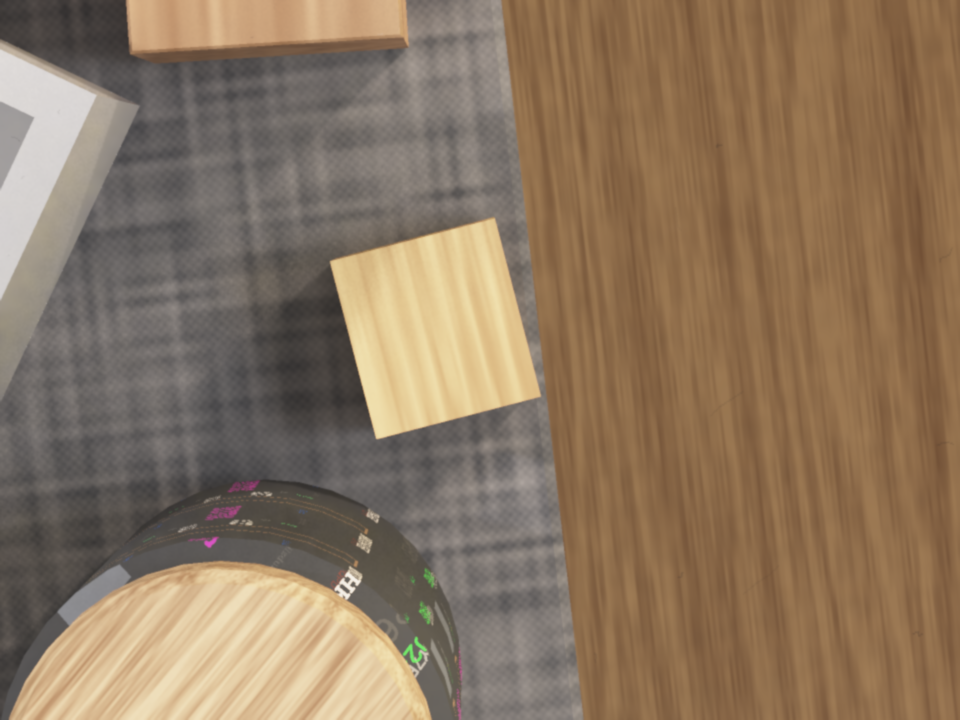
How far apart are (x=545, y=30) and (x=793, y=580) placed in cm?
27.8

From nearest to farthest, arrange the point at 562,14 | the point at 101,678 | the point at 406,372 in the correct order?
the point at 101,678
the point at 406,372
the point at 562,14

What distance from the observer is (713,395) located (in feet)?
5.179

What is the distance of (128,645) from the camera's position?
52.7 centimetres

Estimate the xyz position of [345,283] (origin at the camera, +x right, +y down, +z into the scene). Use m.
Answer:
(-0.025, -0.014, 0.630)

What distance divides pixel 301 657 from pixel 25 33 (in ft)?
0.586

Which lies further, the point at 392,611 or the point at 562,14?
the point at 562,14

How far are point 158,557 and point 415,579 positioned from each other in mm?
78

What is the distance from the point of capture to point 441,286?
63.0 centimetres

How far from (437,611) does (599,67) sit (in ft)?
3.199

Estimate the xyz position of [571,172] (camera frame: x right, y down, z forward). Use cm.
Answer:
(4.2, -8.6, 157.3)

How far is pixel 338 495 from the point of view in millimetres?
651

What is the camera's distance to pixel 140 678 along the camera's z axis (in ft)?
1.730

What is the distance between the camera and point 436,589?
2.099 feet

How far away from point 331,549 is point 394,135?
0.392 feet

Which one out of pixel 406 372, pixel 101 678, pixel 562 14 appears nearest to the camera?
pixel 101 678

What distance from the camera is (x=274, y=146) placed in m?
0.657

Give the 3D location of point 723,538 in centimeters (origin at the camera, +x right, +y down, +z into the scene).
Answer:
(11.2, 8.2, 158.2)

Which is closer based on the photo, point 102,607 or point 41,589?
point 102,607

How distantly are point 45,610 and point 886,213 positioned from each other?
959 mm

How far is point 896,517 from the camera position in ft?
5.189

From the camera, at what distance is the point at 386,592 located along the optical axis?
55.8cm

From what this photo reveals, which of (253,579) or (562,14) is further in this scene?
(562,14)
